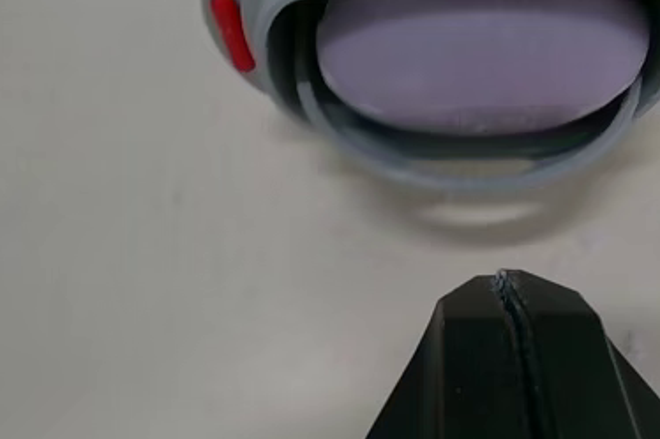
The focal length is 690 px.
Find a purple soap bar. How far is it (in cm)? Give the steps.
Position in the image: (482, 59)
Endpoints: (320, 64), (641, 64)
Apparent span = 641 - 320 = 321 px
Real span ≈ 4.1 cm
Depth = focal length × real span / apparent span = 690 × 4.1 / 321 = 8.8 cm
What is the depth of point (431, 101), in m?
0.09
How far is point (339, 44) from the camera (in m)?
0.09
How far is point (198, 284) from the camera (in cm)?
11.1
